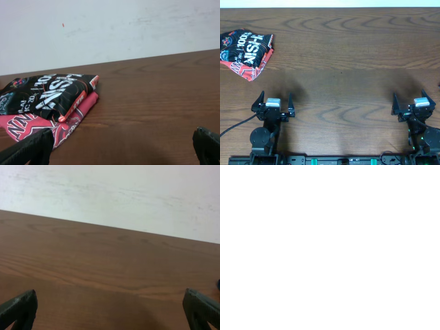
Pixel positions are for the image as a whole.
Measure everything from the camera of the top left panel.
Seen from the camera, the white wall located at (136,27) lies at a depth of 53.3 centimetres.
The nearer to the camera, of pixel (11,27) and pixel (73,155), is pixel (73,155).
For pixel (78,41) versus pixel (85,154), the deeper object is pixel (78,41).
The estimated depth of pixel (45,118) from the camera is 31.0 centimetres.
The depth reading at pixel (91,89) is 37.6 centimetres.
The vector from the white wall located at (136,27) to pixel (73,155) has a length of 45.0 centimetres.
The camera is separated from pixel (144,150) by 25.6 centimetres.
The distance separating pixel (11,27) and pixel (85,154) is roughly 56.2 centimetres.
